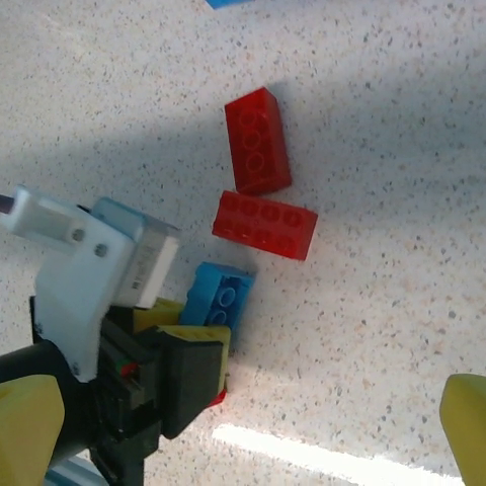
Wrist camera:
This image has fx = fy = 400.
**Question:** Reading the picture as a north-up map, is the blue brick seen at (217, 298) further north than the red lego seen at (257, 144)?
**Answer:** no

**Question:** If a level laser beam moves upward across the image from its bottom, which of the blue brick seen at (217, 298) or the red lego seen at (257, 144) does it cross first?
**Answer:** the blue brick

